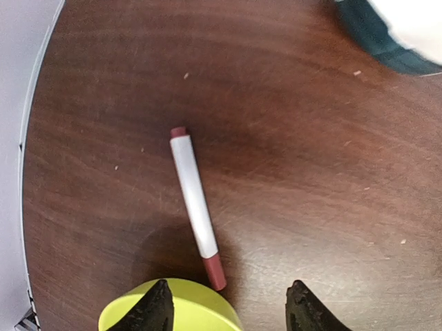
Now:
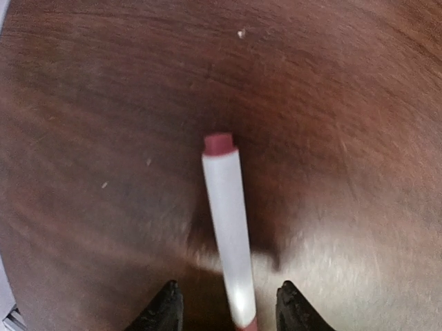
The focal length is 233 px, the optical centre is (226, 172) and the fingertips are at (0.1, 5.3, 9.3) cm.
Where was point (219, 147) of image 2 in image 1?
[177, 132]
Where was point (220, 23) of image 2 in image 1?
[174, 71]
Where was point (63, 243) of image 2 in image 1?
[84, 216]
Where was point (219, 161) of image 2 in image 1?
[178, 139]
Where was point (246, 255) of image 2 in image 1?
[200, 195]
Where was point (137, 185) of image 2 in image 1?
[136, 164]
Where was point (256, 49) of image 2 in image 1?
[194, 83]
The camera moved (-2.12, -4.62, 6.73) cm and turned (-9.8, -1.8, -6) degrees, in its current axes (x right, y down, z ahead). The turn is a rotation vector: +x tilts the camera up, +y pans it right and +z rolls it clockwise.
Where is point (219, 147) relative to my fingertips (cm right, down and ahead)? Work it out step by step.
Same point in image 1: (177, 132)
Lens distortion: small
With the camera's turn undone = (177, 132) rotated by (9.8, 1.8, 6) degrees = (189, 85)
Disparity in y = 85 - 147 = -62 px
Pixels from centre = 85 - 172 = -87 px
Depth = (focal length * move down - pixels from centre * move ahead) / disparity = (233 * (-4.62) - (-87) * 6.73) / (-62) = (-1076.46 - (-585.51)) / (-62) = -490.95 / (-62) = 7.9 cm
Right of the camera = (x - centre x) * depth / focal length = (219 - 226) * 7.9 / 233 = -0.2 cm
Down from the camera = (y - centre y) * depth / focal length = (147 - 172) * 7.9 / 233 = -0.8 cm
From the fingertips = (right, down, depth) - fingertips = (-0.2, -0.8, 7.9) - (0.1, 5.3, 9.3) = (-0.3, -6.1, -1.4) cm
Would closing now pinch that exact spot? no
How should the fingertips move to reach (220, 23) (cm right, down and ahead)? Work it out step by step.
Same point in image 1: (174, 71)
Lens distortion: too large to triangulate
Estimated depth ~ 7.6 cm
Right of the camera ~ -0.2 cm
Down from the camera ~ -5.6 cm
From the fingertips = (right, down, depth) - fingertips = (-0.2, -5.6, 7.6) - (0.1, 5.3, 9.3) = (-0.3, -10.9, -1.7) cm
Would closing now pinch that exact spot? no
